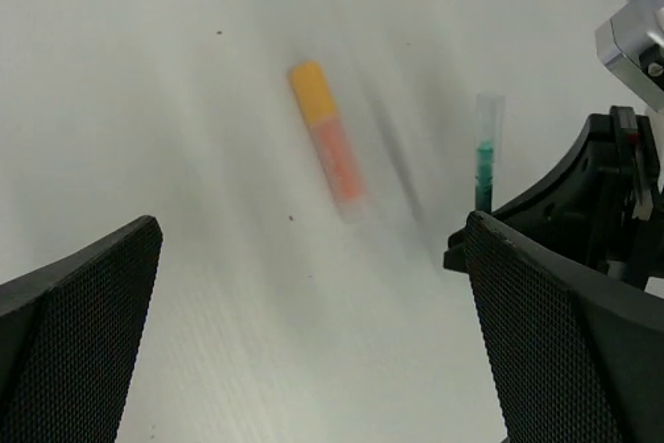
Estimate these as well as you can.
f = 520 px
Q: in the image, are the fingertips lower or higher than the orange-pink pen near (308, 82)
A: The fingertips are lower in the image.
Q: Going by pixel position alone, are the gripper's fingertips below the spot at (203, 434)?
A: No.
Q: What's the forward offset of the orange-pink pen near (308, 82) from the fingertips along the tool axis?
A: Something like 19.4 cm.
